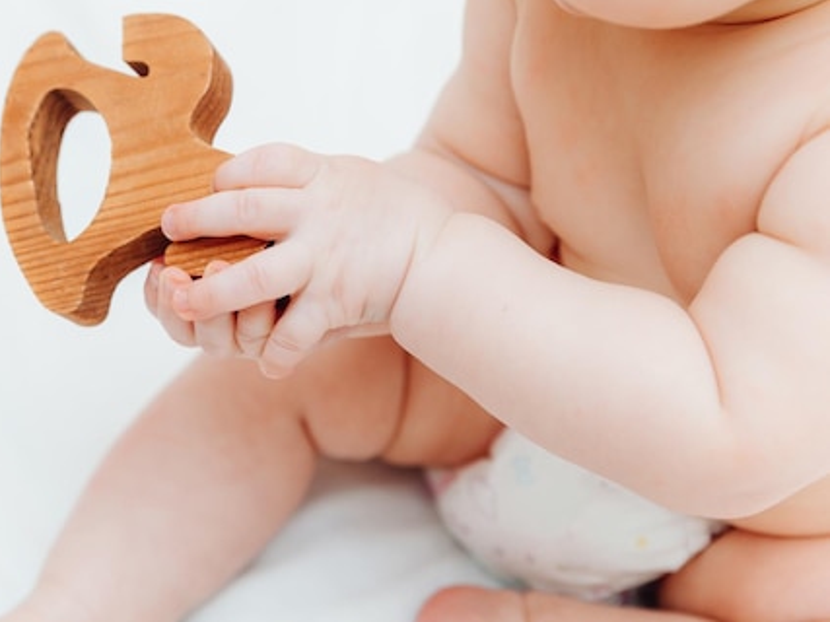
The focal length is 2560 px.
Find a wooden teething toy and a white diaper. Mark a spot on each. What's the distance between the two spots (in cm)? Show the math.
Wooden teething toy: at (138, 158), depth ~ 76.8 cm
White diaper: at (560, 523), depth ~ 87.9 cm
Gap in the image plane ~ 18.7 cm
Depth gap = 87.9 - 76.8 = 11.1 cm
Straight-line distance = sqrt(gap in the image plane**2 + depth gap**2) = sqrt(18.7**2 + 11.1**2) = 21.7 cm
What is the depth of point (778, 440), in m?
0.733
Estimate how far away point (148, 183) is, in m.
0.767
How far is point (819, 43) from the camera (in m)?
0.767
